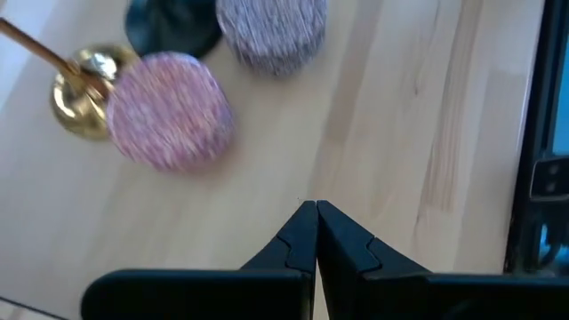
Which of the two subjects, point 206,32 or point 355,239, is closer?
point 355,239

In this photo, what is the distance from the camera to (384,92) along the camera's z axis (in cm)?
34.4

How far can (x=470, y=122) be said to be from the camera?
0.331 m

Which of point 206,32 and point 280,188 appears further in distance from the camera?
point 206,32

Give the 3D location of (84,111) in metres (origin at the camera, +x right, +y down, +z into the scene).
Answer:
(-0.242, -0.061, 0.341)

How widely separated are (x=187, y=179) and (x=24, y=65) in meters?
0.279

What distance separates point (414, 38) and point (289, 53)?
0.552ft

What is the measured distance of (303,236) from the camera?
0.075 meters

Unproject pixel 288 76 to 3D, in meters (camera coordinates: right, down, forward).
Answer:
(0.002, -0.106, 0.354)

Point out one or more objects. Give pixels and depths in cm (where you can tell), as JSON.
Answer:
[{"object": "gold stem", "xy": [79, 100], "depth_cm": 34.1}, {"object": "pink round", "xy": [169, 112]}]

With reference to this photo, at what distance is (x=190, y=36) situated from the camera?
1.185ft

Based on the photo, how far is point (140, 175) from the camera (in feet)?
1.105

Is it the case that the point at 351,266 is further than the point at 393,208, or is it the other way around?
the point at 393,208

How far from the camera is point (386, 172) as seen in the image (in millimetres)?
324

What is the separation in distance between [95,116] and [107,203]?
0.343 feet

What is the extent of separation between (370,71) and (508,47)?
0.565ft

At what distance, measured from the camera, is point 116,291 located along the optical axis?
0.113 ft

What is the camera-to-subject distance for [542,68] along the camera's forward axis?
0.340 m
